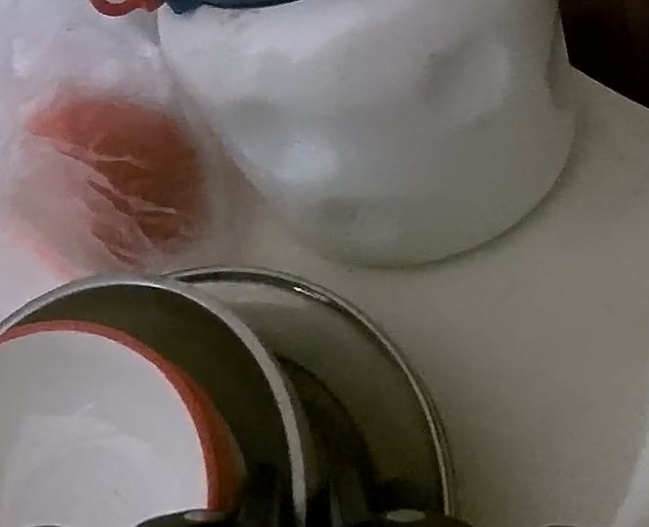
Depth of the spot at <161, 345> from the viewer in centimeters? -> 14.9
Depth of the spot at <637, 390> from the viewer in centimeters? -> 17.7
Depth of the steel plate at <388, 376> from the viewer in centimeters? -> 17.8
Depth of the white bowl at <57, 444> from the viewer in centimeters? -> 14.5
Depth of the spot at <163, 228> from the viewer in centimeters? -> 22.8
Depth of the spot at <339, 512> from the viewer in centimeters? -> 11.3
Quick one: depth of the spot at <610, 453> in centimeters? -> 17.1
